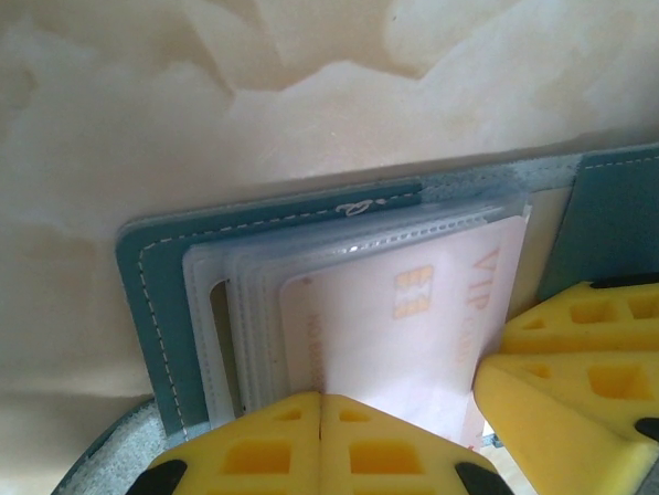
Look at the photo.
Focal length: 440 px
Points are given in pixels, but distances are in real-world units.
Measured point to point, the point at (415, 334) and the point at (436, 39) are 2.3 inches apart.
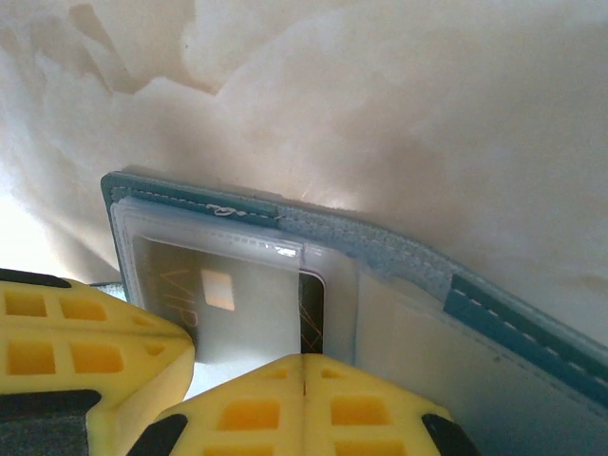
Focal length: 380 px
Measured point to point, the point at (417, 272) and the point at (236, 306) are 1.9 inches apart.
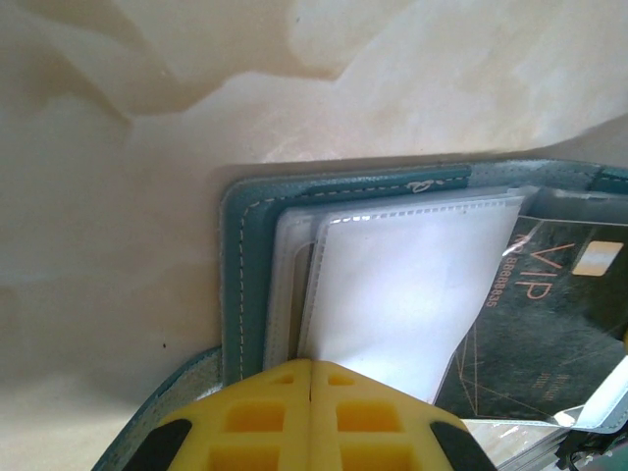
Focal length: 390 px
Measured point to point, the point at (562, 278) and the point at (351, 120) are 3.1 inches apart.
